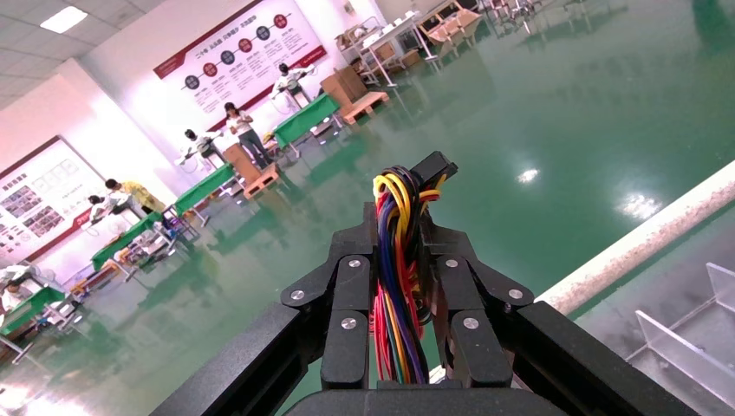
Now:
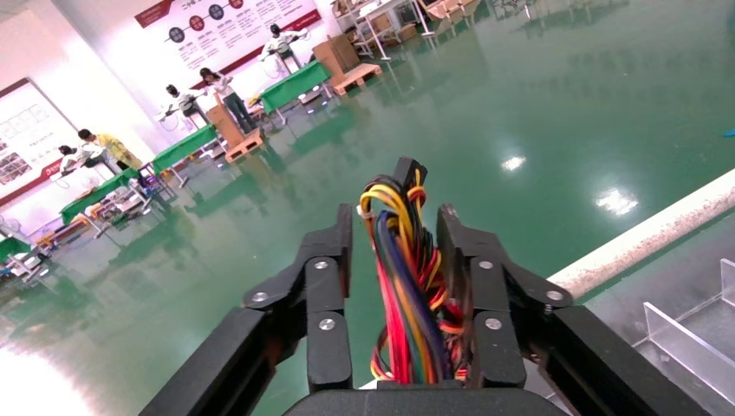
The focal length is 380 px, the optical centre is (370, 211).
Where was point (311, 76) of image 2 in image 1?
[321, 109]
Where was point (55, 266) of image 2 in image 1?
[88, 312]
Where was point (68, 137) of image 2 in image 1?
[97, 187]
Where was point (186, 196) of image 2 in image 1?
[209, 234]
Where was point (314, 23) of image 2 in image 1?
[320, 59]
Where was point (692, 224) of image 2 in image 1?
[677, 231]
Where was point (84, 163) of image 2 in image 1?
[111, 210]
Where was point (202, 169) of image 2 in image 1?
[222, 207]
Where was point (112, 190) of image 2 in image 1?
[138, 234]
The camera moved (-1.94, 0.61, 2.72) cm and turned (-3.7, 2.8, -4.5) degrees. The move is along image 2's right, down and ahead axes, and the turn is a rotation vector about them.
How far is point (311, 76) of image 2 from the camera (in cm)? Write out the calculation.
In image 1: (321, 109)
Lens distortion: small
Without the rotation = (321, 109) rotated by (3.7, -2.8, 4.5) degrees = (310, 77)
Disparity in x = 310 - 311 = -1 px, too small to triangulate
Estimated depth ≈ 591.8 cm
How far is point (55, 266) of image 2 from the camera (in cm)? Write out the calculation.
In image 1: (88, 312)
Lens distortion: small
Without the rotation = (88, 312) rotated by (3.7, -2.8, 4.5) degrees = (56, 266)
Disparity in x = 56 - 55 = 1 px, too small to triangulate
Estimated depth ≈ 493.2 cm
